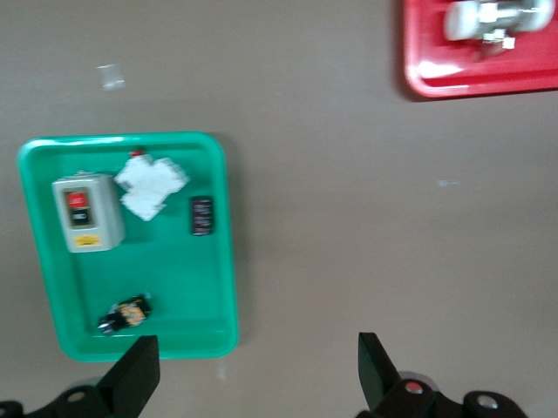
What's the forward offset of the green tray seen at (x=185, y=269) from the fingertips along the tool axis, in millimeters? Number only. 331
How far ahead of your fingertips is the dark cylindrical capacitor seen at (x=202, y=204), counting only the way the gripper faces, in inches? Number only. 11.4
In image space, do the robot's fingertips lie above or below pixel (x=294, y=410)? Above.
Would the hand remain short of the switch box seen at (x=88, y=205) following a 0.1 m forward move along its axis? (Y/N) Y.
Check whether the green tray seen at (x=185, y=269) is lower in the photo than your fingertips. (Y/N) N.
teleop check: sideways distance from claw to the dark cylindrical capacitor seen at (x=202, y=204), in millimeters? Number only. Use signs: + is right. -95
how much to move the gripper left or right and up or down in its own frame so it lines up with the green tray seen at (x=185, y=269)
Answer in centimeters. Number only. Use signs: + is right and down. (-13.3, 5.1)
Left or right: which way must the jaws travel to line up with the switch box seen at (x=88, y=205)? left
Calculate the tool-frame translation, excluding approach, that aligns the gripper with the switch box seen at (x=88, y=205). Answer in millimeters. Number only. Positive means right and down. (-232, -49)
